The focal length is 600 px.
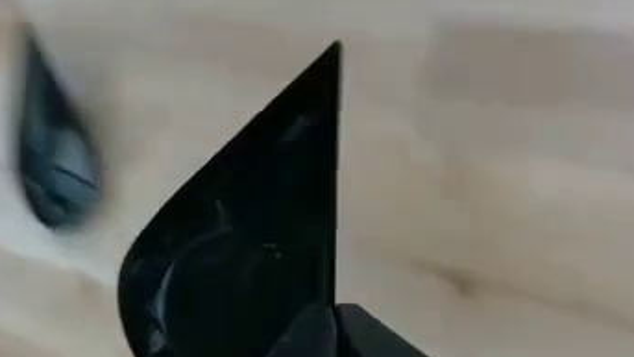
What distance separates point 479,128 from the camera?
0.213 meters

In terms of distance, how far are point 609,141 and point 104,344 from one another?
23.0cm

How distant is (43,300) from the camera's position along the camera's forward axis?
0.295 metres

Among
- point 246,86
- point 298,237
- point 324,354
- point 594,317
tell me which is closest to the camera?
point 324,354

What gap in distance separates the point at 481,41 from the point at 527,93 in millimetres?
24

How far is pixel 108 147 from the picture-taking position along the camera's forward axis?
281mm

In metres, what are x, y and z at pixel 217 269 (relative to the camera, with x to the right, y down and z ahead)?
(-0.021, 0.019, 0.127)

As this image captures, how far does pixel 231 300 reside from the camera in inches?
4.97

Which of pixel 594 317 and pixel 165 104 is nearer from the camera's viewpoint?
pixel 594 317

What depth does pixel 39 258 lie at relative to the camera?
11.69 inches

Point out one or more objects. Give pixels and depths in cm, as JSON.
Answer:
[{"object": "teardrop plate", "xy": [237, 256], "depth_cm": 12.5}]

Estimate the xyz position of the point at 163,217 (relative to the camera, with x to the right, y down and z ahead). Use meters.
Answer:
(-0.033, 0.009, 0.129)

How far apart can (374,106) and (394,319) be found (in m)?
0.080

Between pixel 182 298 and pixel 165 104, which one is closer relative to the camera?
pixel 182 298

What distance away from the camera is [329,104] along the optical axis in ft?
0.381

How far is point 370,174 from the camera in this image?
8.99 inches

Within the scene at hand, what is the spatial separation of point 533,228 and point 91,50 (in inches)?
8.38

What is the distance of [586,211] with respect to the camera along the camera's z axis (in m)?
0.198
